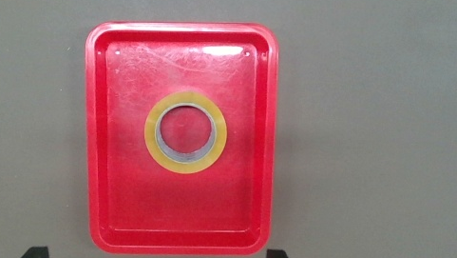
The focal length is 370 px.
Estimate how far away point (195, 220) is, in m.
0.564
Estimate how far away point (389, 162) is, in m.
0.554
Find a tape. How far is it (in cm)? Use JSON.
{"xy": [180, 163], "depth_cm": 50.1}
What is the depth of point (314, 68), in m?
0.535
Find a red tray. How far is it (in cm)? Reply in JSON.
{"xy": [180, 182], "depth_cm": 55.6}
